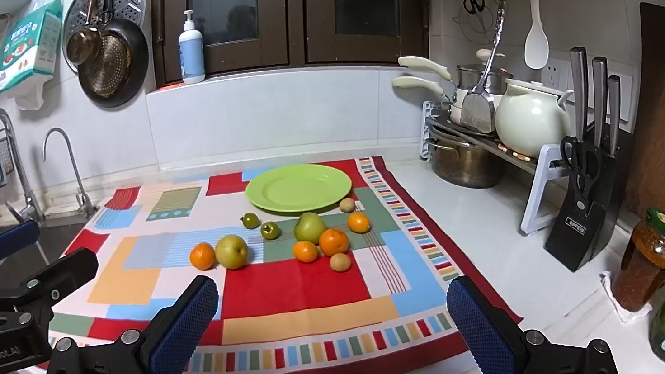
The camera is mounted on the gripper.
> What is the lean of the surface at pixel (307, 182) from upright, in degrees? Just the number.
86
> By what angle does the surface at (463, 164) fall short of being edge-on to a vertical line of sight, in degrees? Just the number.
3
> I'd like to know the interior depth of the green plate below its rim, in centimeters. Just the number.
1.4
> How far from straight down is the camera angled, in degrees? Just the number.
64
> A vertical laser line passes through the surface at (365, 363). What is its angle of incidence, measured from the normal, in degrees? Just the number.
0
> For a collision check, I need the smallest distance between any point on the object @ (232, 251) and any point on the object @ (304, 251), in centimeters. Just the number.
6.3
